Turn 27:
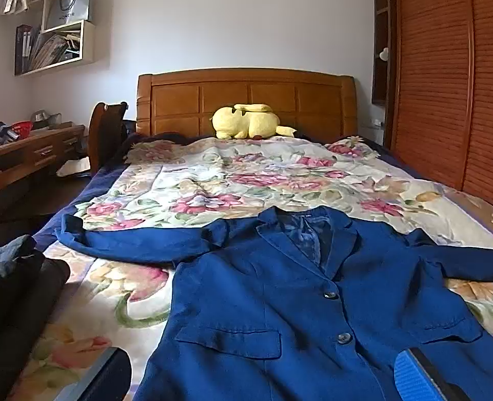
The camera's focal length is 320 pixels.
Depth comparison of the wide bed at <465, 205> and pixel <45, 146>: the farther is pixel <45, 146>.
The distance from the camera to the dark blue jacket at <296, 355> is 1.0 feet.
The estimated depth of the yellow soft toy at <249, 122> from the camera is 5.5 feet.
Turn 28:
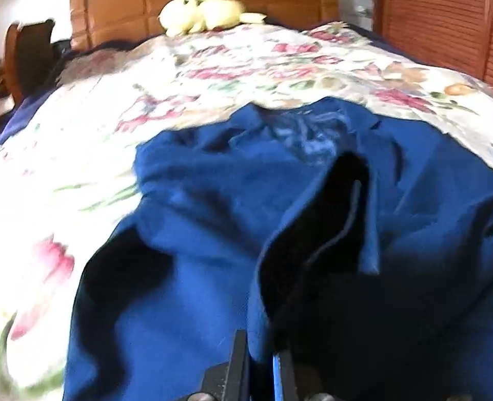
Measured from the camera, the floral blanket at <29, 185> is 1.3 feet away.
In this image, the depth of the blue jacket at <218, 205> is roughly 0.9 feet.
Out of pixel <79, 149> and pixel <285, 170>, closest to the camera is pixel <285, 170>.
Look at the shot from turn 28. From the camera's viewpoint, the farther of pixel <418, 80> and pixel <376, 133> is pixel <418, 80>.
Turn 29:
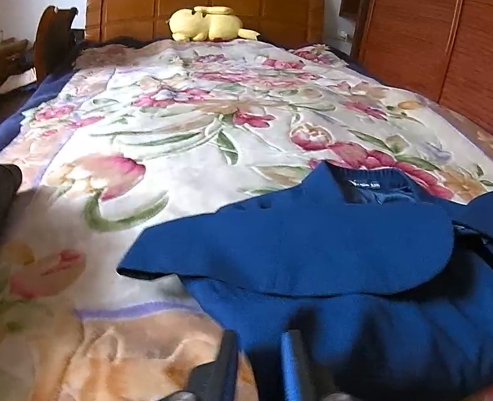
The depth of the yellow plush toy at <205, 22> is 4.6 feet.
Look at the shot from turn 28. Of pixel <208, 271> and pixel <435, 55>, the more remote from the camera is pixel <435, 55>.
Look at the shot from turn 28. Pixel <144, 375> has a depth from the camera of 0.5 feet.
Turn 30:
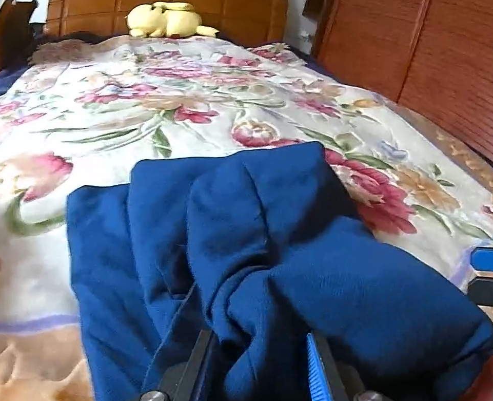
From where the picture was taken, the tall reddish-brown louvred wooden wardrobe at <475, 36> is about 2.5 feet away.
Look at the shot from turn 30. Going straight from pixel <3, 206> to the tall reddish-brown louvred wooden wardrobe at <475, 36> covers 4.1 feet.
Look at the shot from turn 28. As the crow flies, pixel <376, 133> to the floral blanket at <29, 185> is 1.6 feet.
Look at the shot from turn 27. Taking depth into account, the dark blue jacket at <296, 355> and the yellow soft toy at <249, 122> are 4.9 feet apart.
